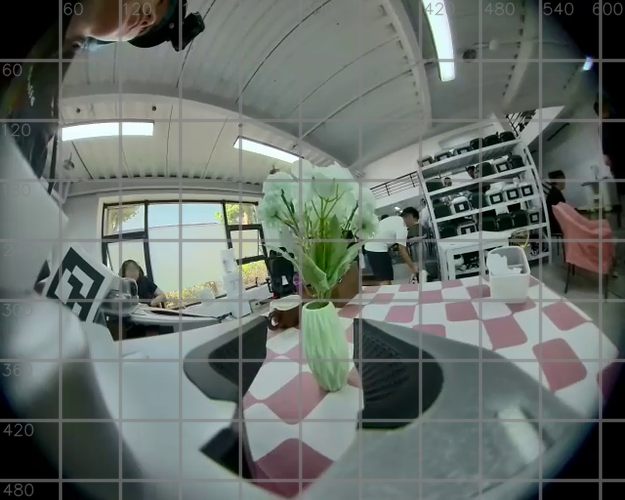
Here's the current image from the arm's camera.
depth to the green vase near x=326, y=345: 14 centimeters
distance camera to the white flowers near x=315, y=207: 15 centimeters
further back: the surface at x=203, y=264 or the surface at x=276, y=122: the surface at x=203, y=264
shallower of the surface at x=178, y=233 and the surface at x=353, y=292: the surface at x=353, y=292
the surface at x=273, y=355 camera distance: 25 centimeters
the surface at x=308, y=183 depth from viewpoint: 13 centimeters
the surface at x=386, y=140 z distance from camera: 243 centimeters
